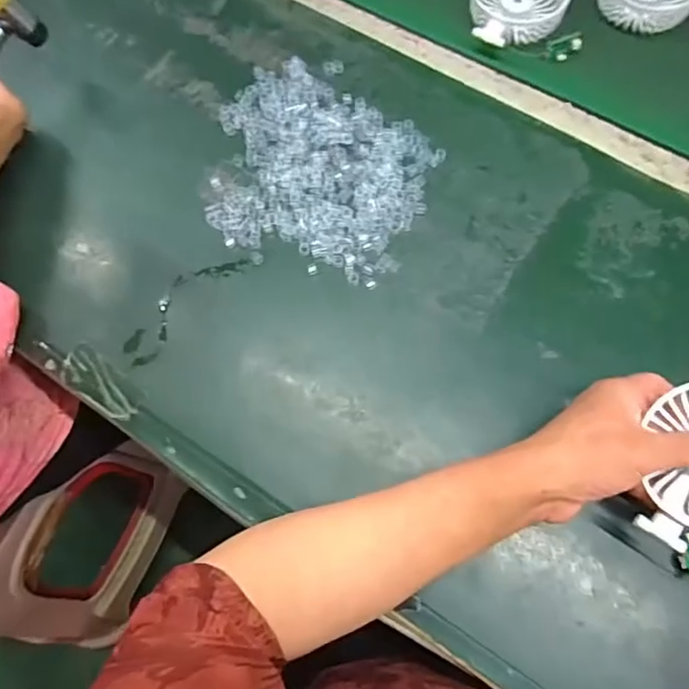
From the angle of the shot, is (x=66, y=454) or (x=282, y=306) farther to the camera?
(x=66, y=454)

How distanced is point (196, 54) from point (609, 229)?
0.408 metres

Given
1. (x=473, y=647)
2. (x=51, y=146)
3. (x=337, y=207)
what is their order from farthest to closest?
(x=51, y=146), (x=337, y=207), (x=473, y=647)

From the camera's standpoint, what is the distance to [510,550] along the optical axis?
38.7cm

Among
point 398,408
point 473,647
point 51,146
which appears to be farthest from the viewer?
point 51,146

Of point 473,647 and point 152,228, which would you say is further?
point 152,228

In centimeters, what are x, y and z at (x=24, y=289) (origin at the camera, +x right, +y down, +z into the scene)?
(-26.0, -4.4, 46.3)

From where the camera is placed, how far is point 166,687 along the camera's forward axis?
0.266 metres

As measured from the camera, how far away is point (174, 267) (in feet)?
1.550

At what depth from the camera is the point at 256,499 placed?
0.407 m

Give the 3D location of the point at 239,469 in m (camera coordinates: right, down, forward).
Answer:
(-0.077, 0.093, 0.416)

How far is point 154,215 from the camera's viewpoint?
496 millimetres

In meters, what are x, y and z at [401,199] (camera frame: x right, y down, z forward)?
(0.048, -0.121, 0.476)

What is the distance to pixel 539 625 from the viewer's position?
374mm

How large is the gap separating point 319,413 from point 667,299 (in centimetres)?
28.0

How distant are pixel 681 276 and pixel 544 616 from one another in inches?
10.76

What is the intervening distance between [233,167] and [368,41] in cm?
17.9

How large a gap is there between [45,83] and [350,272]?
0.352 meters

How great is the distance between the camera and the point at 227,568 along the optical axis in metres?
0.339

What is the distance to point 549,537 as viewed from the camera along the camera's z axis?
392mm

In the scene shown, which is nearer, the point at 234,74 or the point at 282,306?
the point at 282,306

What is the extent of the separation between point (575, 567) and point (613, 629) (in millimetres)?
43

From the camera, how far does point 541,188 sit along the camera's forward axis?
473mm
